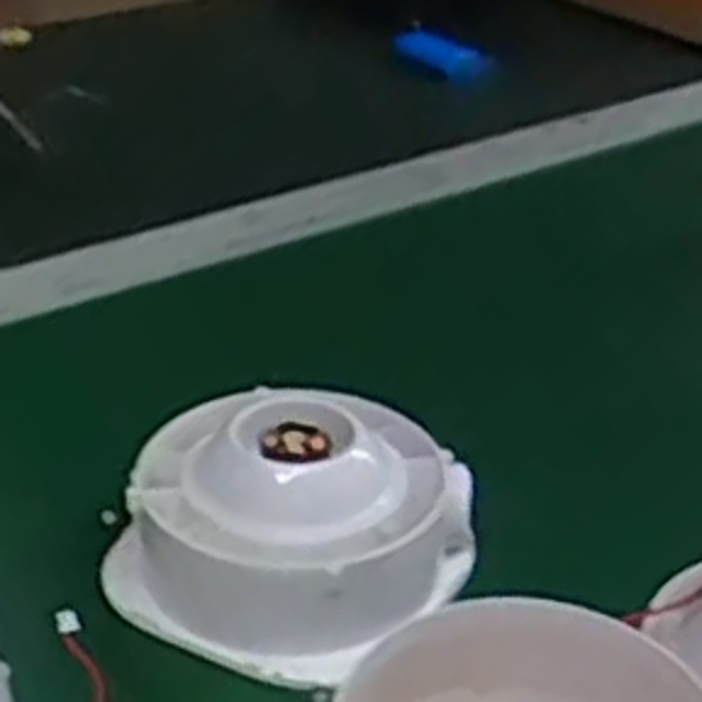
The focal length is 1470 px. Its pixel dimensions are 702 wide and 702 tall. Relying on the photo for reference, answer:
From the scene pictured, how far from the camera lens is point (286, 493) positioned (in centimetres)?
59.2

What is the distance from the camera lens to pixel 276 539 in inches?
22.65

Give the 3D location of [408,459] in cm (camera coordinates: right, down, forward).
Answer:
(2.5, 4.6, 62.9)

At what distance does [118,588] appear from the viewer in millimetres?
612

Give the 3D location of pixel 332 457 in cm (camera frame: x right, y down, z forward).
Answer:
(-0.7, 4.3, 60.4)

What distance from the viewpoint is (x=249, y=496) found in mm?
591

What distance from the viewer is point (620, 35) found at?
4.183 ft

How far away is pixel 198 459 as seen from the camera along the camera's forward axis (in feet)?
2.001

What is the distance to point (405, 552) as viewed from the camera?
2.006ft

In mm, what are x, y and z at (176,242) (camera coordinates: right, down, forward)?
(-106, -67, 907)

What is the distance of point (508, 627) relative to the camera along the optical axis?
18.10 inches

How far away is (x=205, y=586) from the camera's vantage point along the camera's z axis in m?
0.603

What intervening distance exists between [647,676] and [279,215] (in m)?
0.532
